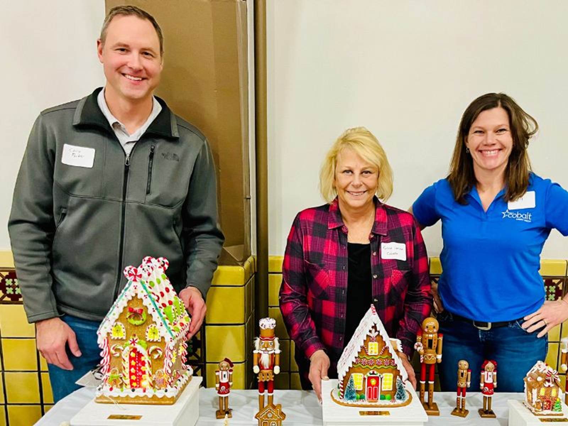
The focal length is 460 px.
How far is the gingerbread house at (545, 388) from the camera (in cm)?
126.5
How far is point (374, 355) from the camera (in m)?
1.271
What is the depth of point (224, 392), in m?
1.356
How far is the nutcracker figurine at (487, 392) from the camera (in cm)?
138.8
